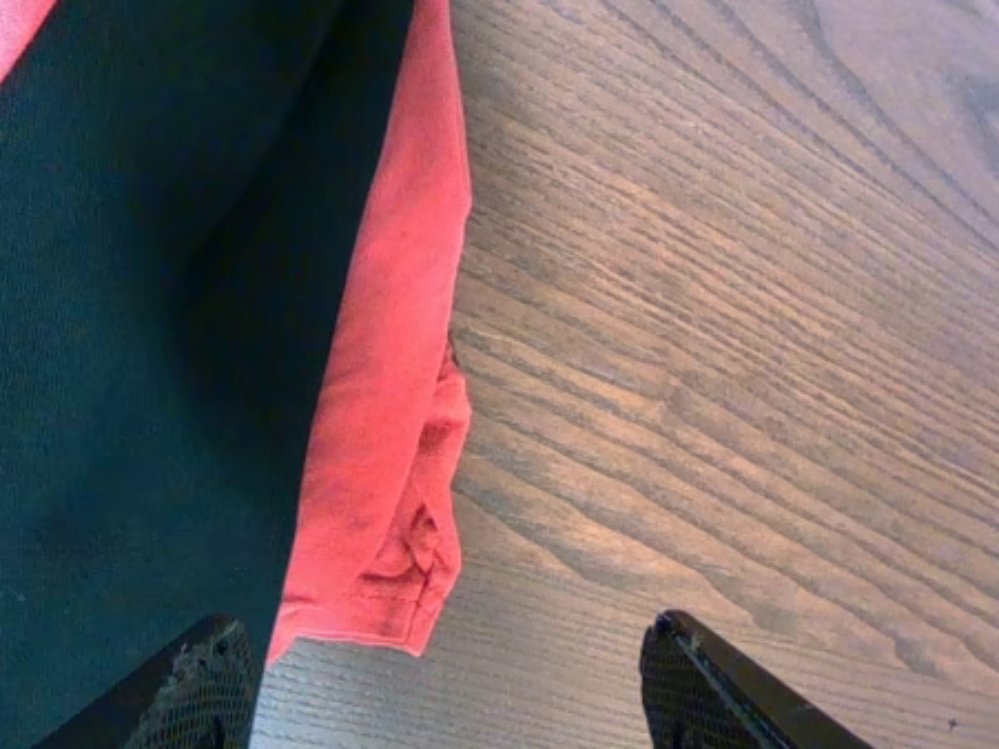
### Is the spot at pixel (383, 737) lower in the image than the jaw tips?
yes

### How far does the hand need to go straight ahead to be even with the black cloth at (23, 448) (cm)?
7.8 cm

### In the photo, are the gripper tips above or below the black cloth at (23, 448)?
below

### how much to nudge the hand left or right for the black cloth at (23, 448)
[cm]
left by 10.2 cm

